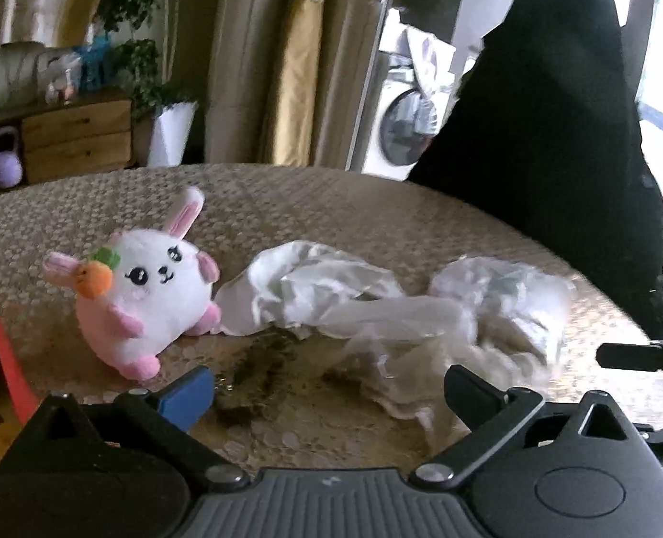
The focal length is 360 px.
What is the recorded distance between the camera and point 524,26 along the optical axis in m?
0.615

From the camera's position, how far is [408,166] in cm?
207.0

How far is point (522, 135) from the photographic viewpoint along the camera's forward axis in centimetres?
66.5

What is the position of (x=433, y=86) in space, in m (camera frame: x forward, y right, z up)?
(1.748, 0.562, 1.016)

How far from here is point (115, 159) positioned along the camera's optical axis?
1.307 m

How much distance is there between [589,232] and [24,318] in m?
0.940

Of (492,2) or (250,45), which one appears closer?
(250,45)

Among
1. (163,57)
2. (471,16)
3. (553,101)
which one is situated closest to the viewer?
(553,101)

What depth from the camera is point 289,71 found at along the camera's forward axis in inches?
53.62

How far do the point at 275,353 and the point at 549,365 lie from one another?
0.797 feet

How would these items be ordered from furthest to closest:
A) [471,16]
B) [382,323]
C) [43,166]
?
[471,16] > [43,166] > [382,323]

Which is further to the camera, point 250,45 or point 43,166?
point 250,45

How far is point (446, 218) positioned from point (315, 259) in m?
0.313

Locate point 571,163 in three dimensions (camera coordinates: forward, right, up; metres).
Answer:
(0.620, 0.514, 0.232)

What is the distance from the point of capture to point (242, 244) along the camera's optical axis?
1.281 ft

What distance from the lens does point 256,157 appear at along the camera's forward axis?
167.4 centimetres

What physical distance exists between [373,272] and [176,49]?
1.604 metres

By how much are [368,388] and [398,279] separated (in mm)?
169

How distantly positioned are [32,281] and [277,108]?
4.504ft

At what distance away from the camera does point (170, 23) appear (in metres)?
1.220

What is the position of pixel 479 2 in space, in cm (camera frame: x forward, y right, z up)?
(170.8, 96.0, 175.6)

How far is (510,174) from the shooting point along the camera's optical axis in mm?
687
